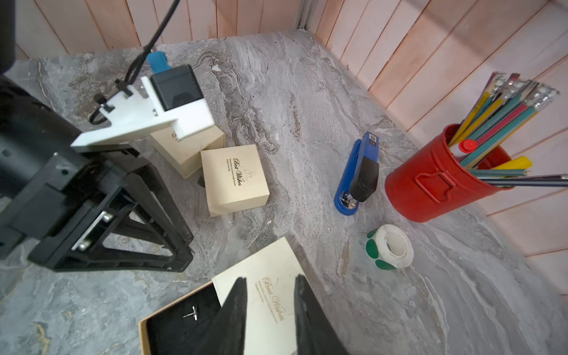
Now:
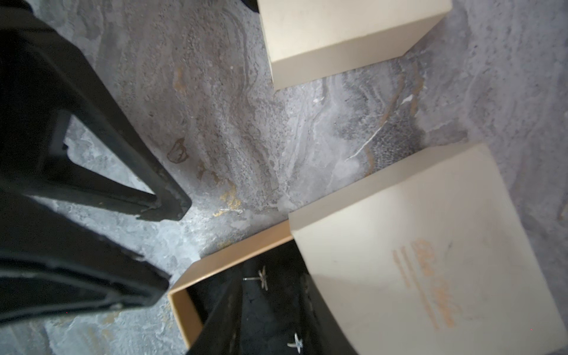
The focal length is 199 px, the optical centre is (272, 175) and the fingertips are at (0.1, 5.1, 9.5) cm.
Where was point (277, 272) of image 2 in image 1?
[203, 311]
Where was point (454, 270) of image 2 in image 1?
[279, 290]
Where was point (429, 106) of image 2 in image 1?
[278, 225]
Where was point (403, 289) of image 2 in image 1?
[261, 302]
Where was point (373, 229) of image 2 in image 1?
[246, 273]
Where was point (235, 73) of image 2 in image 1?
[192, 209]
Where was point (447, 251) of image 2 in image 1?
[277, 282]
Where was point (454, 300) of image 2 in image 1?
[281, 305]
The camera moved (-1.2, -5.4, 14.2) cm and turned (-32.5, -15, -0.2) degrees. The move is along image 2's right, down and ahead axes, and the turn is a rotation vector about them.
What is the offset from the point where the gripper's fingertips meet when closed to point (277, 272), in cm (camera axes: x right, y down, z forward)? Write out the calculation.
Match in image 1: (203, 311)
Lens distortion: small
Corrected for the turn = (203, 311) rotated by (32.5, 15, 0.2) degrees = (265, 178)
Parallax in y = 178 − 272 = -94 px
Pixels from centre = 178 − 175 = 3 px
Depth = (focal length × move down − pixels from centre × move ahead) ÷ parallax = (199 × (-5.4) − 3 × 14.2) ÷ (-94) = (-1074.6 − 42.6) ÷ (-94) = -1117.2 ÷ (-94) = 11.9 cm
Right of the camera ≈ 0.3 cm
Down from the camera ≈ 5.4 cm
Offset = (right, down, depth) − fingertips = (0.3, 5.4, 11.9) − (0.1, 5.1, 9.5) = (0.2, 0.3, 2.4) cm
Would the fingertips close on that exact spot? no
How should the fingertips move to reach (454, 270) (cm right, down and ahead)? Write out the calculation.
Match in image 1: (279, 290)
Lens distortion: small
Corrected for the turn = (279, 290) rotated by (32.5, 15, 0.2) degrees = (329, 168)
Parallax in x = 329 − 454 = -125 px
Pixels from centre = 329 − 272 = 57 px
Depth = (focal length × move right − pixels from centre × move ahead) ÷ parallax = (199 × (-1.2) − 57 × 14.2) ÷ (-125) = (-238.8 − 809.4) ÷ (-125) = -1048.2 ÷ (-125) = 8.4 cm
Right of the camera ≈ 7.7 cm
Down from the camera ≈ 3.8 cm
Offset = (right, down, depth) − fingertips = (7.7, 3.8, 8.4) − (0.1, 5.1, 9.5) = (7.6, -1.3, -1.1) cm
Would the fingertips close on that exact spot? no
